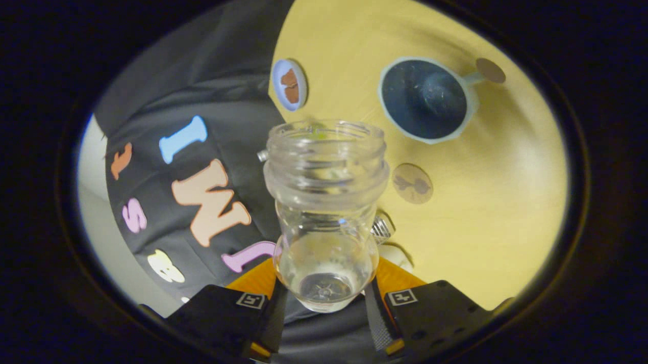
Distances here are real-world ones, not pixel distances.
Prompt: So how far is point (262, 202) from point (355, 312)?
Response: 30.0 inches.

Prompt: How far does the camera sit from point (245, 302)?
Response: 2.3 inches.

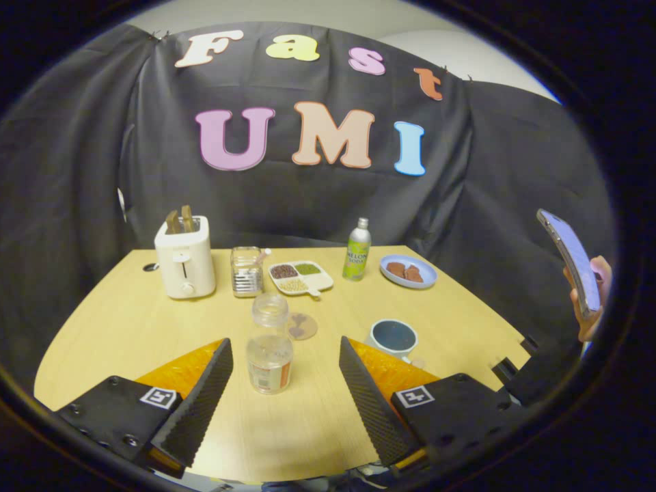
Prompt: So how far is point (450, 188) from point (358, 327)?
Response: 40.2 inches.

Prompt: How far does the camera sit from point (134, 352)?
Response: 9.3 inches.

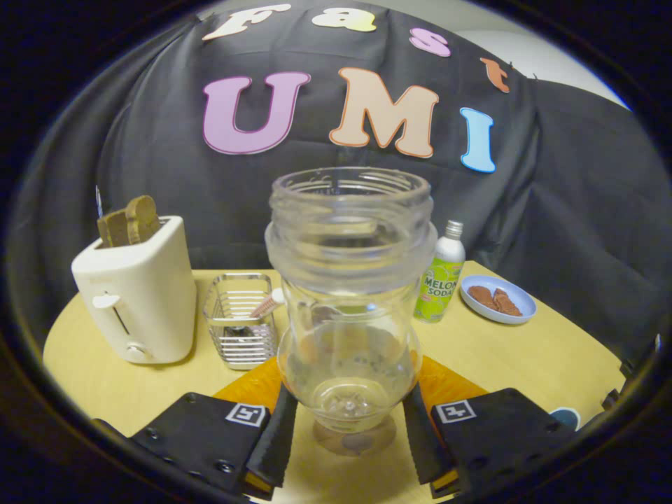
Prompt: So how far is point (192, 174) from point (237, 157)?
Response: 5.2 inches.

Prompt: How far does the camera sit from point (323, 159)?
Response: 22.0 inches.

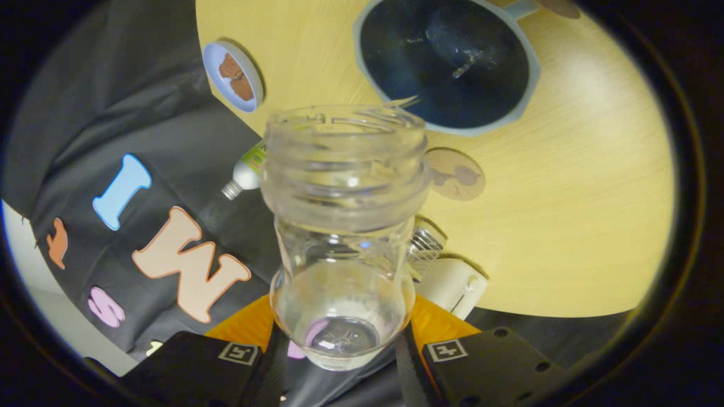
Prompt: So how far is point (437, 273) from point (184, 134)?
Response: 33.3 inches.

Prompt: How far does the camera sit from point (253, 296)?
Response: 24.2 inches.

